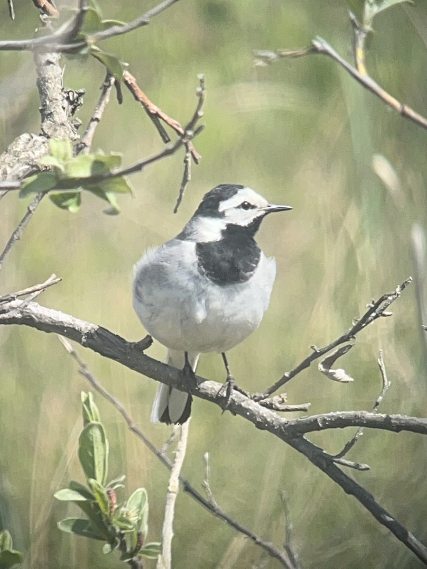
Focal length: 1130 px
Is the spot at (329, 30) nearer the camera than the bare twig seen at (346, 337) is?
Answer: no
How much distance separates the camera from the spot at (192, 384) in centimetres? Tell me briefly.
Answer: The depth of the spot at (192, 384) is 62.1 cm.
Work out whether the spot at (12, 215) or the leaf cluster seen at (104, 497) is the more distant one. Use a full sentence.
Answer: Of the two, the spot at (12, 215) and the leaf cluster seen at (104, 497), the farther is the spot at (12, 215).
